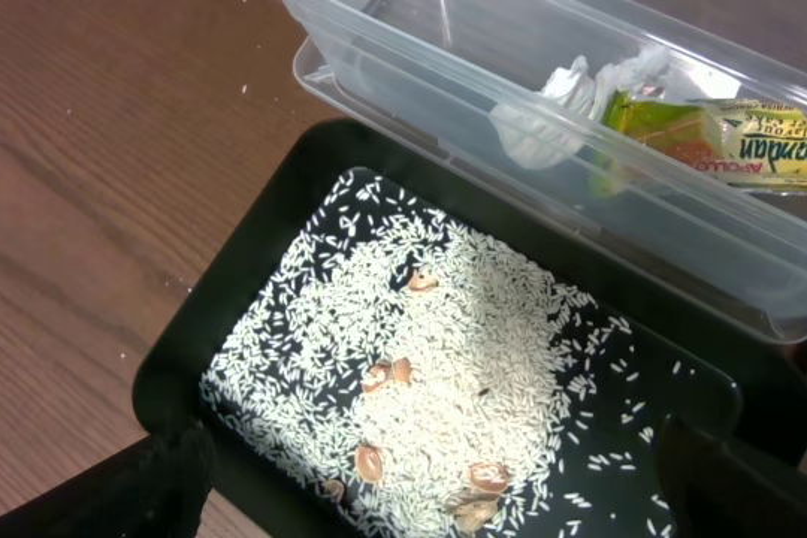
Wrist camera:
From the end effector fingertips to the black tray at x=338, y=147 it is 21.0 cm.
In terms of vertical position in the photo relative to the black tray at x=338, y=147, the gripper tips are further down.
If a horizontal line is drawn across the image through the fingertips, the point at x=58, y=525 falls below it.
